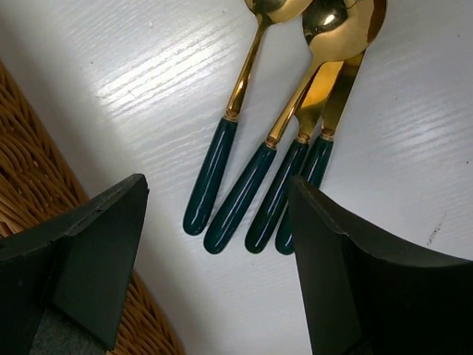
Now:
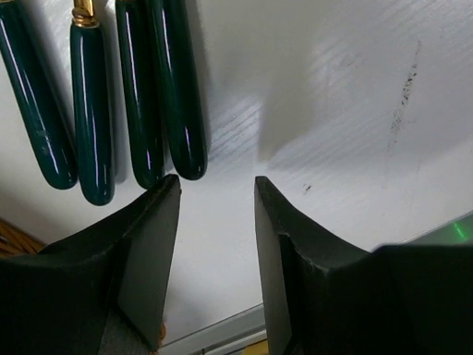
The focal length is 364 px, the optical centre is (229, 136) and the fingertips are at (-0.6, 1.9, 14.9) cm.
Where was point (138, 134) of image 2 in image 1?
[261, 219]
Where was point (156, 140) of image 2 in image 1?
[271, 226]
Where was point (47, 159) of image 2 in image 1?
[193, 211]
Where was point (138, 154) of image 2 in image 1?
[256, 230]
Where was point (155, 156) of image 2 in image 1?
[265, 238]
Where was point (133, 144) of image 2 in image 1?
[256, 223]
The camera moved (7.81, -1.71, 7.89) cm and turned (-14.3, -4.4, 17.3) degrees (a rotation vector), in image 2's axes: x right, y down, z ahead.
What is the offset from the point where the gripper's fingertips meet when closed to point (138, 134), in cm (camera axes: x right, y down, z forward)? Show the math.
Match in image 1: (261, 219)
Lens distortion: small
Without the rotation = (261, 219) rotated by (14.3, 4.4, -17.3) degrees = (298, 111)
Parallax in x = 298 - 138 = 160 px
Pixels from centre = 298 - 229 = 69 px
Depth = (focal length * move right - pixels from centre * move ahead) / parallax = (364 * 7.81 - 69 * 7.89) / 160 = (2842.84 - 544.41) / 160 = 2298.43 / 160 = 14.4 cm
Right of the camera = (x - centre x) * depth / focal length = (138 - 229) * 14.4 / 364 = -3.6 cm
Down from the camera = (y - centre y) * depth / focal length = (134 - 136) * 14.4 / 364 = -0.1 cm
Offset = (right, down, depth) - fingertips = (-3.6, -0.1, 14.4) - (-0.6, 1.9, 14.9) = (-3.0, -2.0, -0.5) cm
Between the fingers? maybe
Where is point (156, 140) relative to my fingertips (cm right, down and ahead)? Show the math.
Match in image 1: (271, 226)
Lens distortion: small
Without the rotation = (271, 226) rotated by (14.3, 4.4, -17.3) degrees = (309, 115)
Parallax in x = 309 - 156 = 153 px
Pixels from centre = 309 - 229 = 80 px
Depth = (focal length * move right - pixels from centre * move ahead) / parallax = (364 * 7.81 - 80 * 7.89) / 153 = (2842.84 - 631.2) / 153 = 2211.64 / 153 = 14.5 cm
Right of the camera = (x - centre x) * depth / focal length = (156 - 229) * 14.5 / 364 = -2.9 cm
Down from the camera = (y - centre y) * depth / focal length = (140 - 136) * 14.5 / 364 = 0.2 cm
Offset = (right, down, depth) - fingertips = (-2.9, 0.2, 14.5) - (-0.6, 1.9, 14.9) = (-2.3, -1.7, -0.4) cm
Between the fingers? maybe
